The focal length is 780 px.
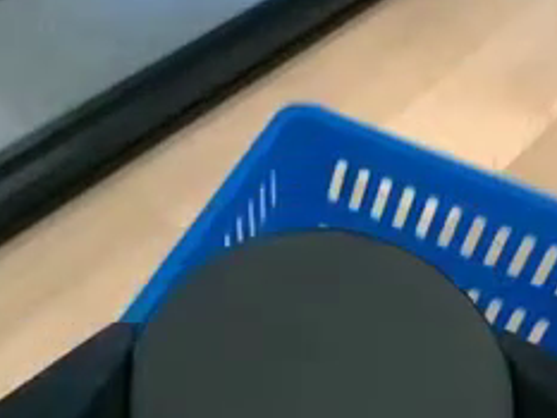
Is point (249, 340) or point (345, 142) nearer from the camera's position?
point (249, 340)

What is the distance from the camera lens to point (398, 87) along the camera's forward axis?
328 mm

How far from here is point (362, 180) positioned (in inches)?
9.95

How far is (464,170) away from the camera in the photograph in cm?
21.4

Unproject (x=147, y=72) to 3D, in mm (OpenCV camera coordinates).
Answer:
(-49, -51, 287)

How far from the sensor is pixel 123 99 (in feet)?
0.916

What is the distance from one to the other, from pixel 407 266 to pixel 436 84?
0.800 feet

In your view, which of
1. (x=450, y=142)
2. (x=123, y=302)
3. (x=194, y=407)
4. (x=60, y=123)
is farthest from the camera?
(x=450, y=142)

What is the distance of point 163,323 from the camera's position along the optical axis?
95mm

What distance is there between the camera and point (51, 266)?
246 mm

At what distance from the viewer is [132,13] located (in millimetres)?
1773

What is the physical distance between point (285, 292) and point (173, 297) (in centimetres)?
1.4

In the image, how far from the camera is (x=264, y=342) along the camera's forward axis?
3.72 inches

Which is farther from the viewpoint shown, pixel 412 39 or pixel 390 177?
pixel 412 39

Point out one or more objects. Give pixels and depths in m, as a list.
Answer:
- basket [510, 242]: 0.218 m
- black round spool [323, 349]: 0.094 m

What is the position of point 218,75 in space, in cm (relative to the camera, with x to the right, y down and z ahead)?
(-2.4, -5.2, 30.1)

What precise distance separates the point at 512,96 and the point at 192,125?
0.448ft

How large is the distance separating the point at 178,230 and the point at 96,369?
17.7 centimetres
